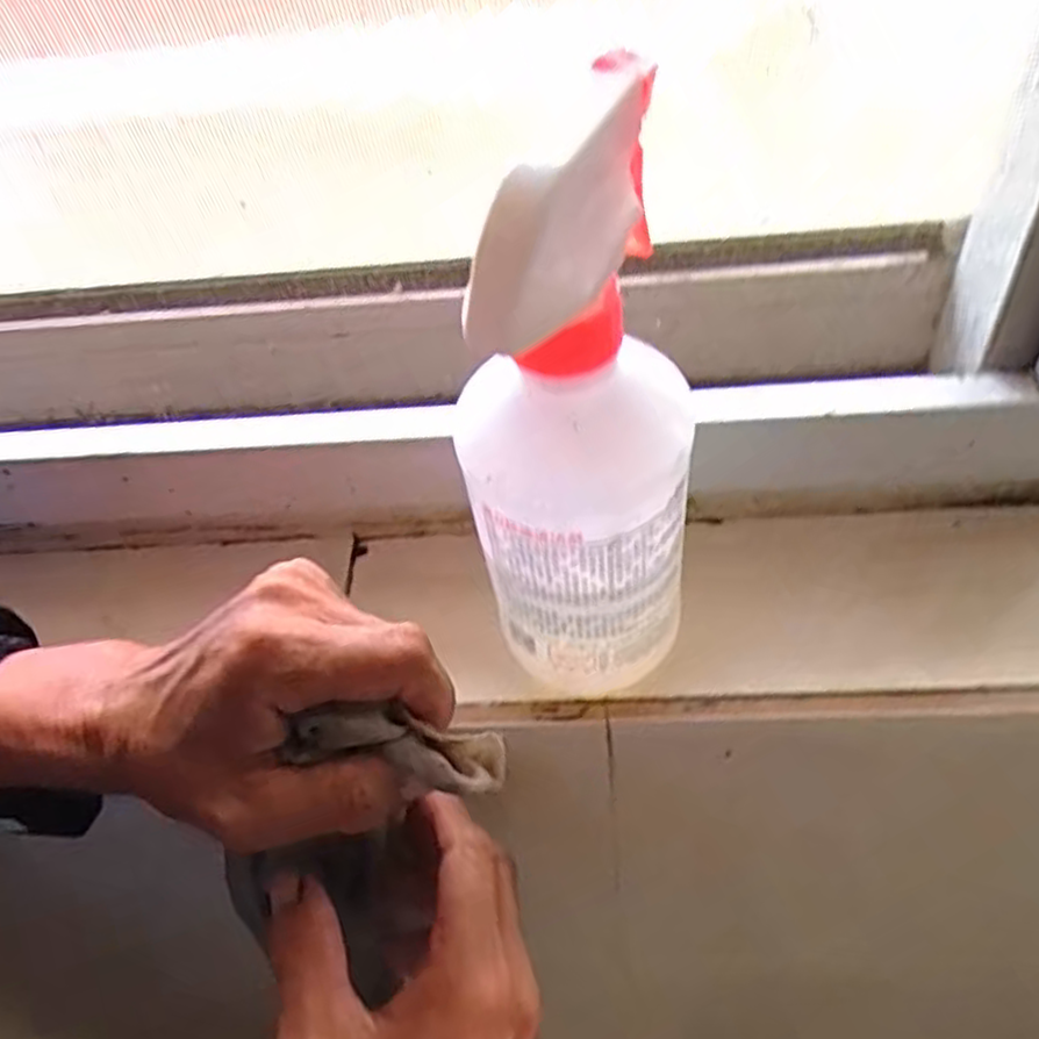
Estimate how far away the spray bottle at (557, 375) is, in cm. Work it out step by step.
Edges: (594, 61), (660, 656)
Actual span ≈ 18.4 cm
Span in the image = √((660 - 594)² + (656 - 61)²) = 599 px
Focal length ≈ 840 px
Distance from the camera = focal length · actual span / span in the image = 840 · 18.4 / 599 = 25.8 cm
